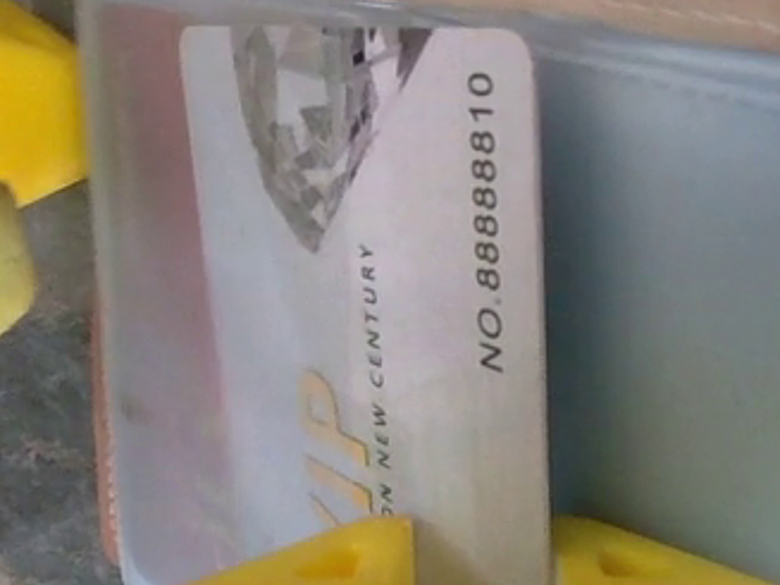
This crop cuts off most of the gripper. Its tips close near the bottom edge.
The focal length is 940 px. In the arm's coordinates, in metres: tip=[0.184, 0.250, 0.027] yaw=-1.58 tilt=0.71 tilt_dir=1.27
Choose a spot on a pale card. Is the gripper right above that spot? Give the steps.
Pale card: pixel (351, 266)
Spot straight below the gripper: (480, 560)
Offset right in the picture ≈ -0.013 m
Offset up in the picture ≈ 0.030 m
Picture right, in the arm's axes = (cos(yaw), sin(yaw)) = (cos(-1.58), sin(-1.58)) = (-0.009, -1.000)
Picture up, in the arm's axes = (-sin(yaw), cos(yaw)) = (1.000, -0.009)
Move = offset right × picture right + offset up × picture up = -0.013 × (-0.009, -1.000) + 0.030 × (1.000, -0.009) = (0.030, 0.013) m
Goal = tip + move = (0.184, 0.250) + (0.030, 0.013) = (0.214, 0.263) m
Distance to move = √(0.030² + 0.013²) = 0.033 m
Lined up (within 0.02 m)? 0.033 ≥ 0.02, so no
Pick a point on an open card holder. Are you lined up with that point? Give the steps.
Open card holder: pixel (778, 34)
Spot straight below the gripper: (480, 560)
Offset right in the picture ≈ 0.022 m
Offset up in the picture ≈ 0.052 m
Picture right, in the arm's axes = (cos(yaw), sin(yaw)) = (cos(-1.58), sin(-1.58)) = (-0.009, -1.000)
Picture up, in the arm's axes = (-sin(yaw), cos(yaw)) = (1.000, -0.009)
Move = offset right × picture right + offset up × picture up = 0.022 × (-0.009, -1.000) + 0.052 × (1.000, -0.009) = (0.052, -0.022) m
Goal = tip + move = (0.184, 0.250) + (0.052, -0.022) = (0.236, 0.228) m
Distance to move = √(0.052² + (-0.022)²) = 0.056 m
Lined up (within 0.02 m)? 0.056 ≥ 0.02, so no
